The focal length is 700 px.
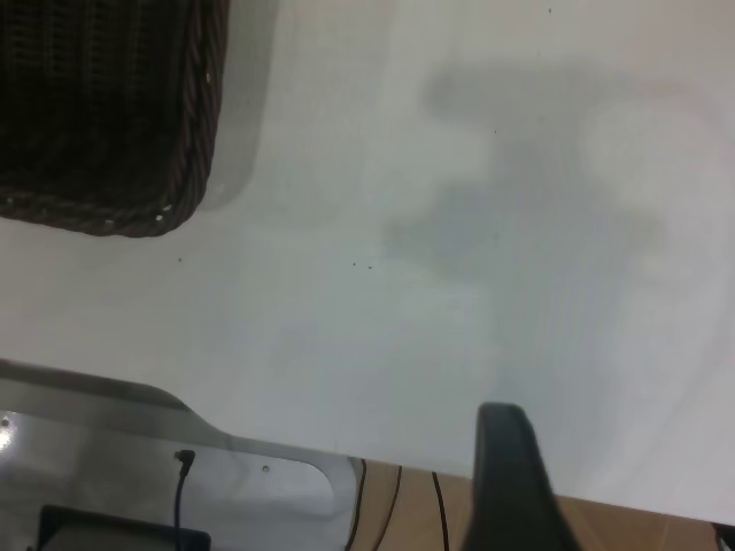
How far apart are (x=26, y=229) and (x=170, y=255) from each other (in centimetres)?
8.8

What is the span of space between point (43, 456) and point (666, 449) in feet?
2.126

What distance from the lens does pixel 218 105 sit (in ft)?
1.087

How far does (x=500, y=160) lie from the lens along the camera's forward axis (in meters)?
0.409

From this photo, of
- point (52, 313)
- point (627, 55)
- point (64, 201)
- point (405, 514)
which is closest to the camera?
point (64, 201)

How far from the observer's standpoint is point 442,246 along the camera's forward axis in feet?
1.384

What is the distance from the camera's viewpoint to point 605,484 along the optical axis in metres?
0.453

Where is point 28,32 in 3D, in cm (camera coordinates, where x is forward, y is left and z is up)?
(39.5, 18.7, 14.0)

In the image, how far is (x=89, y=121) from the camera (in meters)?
0.405

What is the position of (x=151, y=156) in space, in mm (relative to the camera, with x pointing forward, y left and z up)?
(373, 111, 66)

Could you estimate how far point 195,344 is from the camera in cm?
44.2

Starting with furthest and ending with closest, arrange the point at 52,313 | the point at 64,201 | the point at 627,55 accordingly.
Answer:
the point at 52,313 → the point at 627,55 → the point at 64,201

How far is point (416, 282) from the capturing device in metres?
0.427

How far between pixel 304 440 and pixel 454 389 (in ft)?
0.334

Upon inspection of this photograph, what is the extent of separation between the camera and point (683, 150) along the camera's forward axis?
40.4 cm

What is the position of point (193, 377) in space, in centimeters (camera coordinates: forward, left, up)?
(44.7, 10.7, -6.1)

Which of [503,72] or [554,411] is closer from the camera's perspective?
[503,72]

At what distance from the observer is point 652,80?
0.397 m

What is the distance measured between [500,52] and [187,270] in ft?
0.737

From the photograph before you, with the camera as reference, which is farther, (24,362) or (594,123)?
(24,362)

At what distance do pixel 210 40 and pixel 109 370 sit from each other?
0.232m

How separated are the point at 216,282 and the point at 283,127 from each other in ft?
0.339

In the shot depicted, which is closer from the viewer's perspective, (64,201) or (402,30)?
(64,201)
